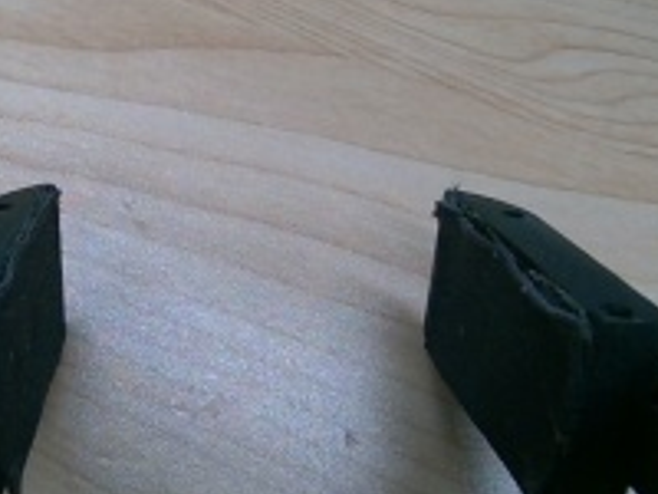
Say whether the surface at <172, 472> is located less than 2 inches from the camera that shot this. No.
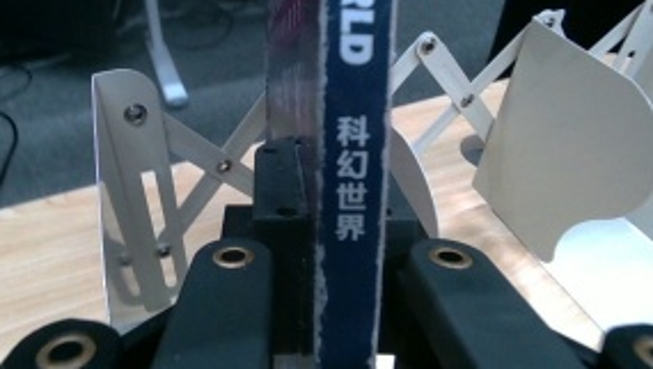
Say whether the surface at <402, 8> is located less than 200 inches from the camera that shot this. Yes.
